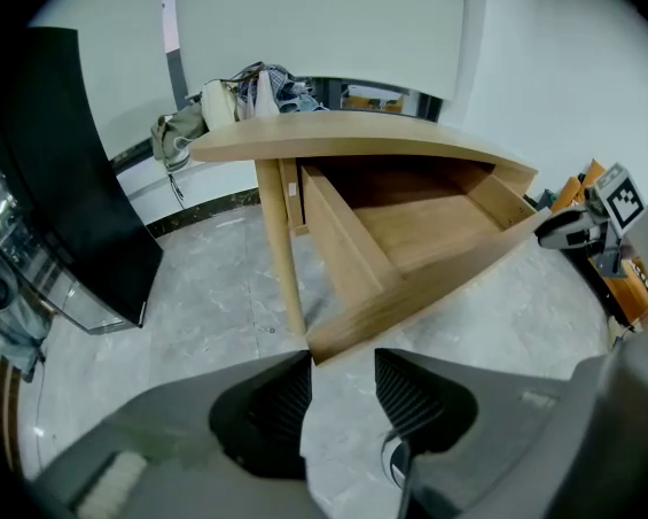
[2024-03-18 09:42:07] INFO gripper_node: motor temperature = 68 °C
How far does the camera sit from the surface at 270,334 in centimeters?

Approx. 45.5 centimetres.

Camera-to-table leg seen at 282,241 range in centimeters?

Approx. 27.4 centimetres.

Would you say the surface at 295,108 lies more than 50 centimetres from where the camera is? (yes/no)

Yes.

is the surface at 217,231 closer than 35 centimetres to the camera
(yes/no)

No.

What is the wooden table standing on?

A grey marbled floor

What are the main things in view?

Wooden table, open drawer, black cabinet, bags or cloth, gripper, marker cube

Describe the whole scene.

A robot gripper with black ribbed fingers is in front of a light wooden table on a grey marbled floor. A tall black cabinet-like object stands to the left, and a device with a black and white square marker is on the right. Some cloth or bags are bunched up behind the table, near the windows.

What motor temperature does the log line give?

68 °C

